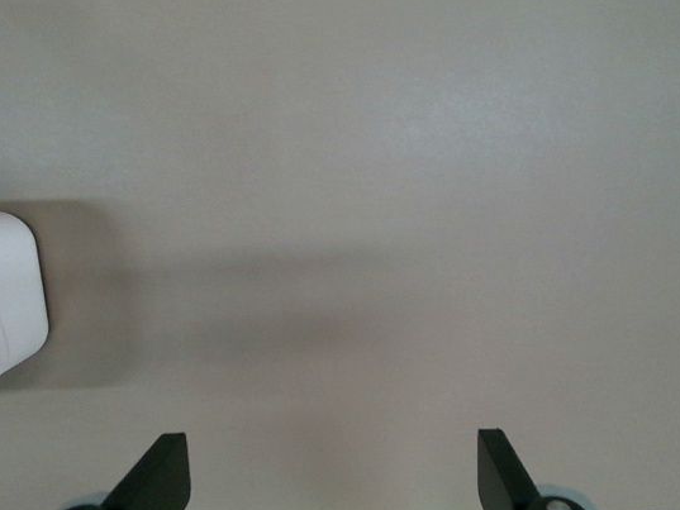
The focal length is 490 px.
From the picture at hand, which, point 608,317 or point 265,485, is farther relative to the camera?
point 265,485

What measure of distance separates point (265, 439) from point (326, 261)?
26.7 cm

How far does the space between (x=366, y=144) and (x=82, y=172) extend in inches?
14.40

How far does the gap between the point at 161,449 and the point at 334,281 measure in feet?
1.645

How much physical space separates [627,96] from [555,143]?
0.099 meters

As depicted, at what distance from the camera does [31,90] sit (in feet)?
2.077

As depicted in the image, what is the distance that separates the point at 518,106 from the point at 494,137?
0.045m

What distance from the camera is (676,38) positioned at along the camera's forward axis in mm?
550

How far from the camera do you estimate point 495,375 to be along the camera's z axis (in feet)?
2.082

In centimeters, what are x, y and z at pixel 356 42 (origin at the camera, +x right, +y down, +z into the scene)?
(2.0, -25.4, 58.7)

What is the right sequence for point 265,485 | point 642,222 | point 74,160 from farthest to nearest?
point 265,485, point 74,160, point 642,222

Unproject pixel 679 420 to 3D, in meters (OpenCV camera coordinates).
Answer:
(0.452, 0.221, 0.620)

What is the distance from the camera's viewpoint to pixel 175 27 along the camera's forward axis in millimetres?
604

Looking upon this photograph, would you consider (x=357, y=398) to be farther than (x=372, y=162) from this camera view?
Yes

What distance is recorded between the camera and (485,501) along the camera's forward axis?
14.4 centimetres

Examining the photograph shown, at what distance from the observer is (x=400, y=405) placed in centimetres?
65.4

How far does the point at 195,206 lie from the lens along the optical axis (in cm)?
63.7

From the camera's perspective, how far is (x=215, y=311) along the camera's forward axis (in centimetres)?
65.8

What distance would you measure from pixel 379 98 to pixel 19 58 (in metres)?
0.449

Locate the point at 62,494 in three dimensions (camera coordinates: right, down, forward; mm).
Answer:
(-404, 349, 726)

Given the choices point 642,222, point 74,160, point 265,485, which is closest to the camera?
point 642,222

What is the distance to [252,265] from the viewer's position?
64.3 centimetres
